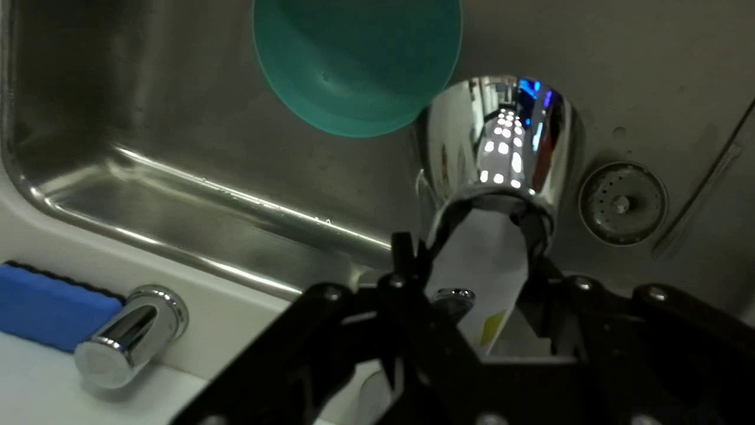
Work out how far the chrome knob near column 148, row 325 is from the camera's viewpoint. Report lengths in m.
0.334 meters or so.
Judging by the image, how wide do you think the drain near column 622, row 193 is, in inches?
3.0 inches or so.
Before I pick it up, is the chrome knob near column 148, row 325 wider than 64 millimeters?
no
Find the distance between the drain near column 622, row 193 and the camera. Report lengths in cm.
Close to 41.6 centimeters.
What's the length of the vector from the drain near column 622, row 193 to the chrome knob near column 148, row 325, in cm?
The distance is about 43.2 centimeters.
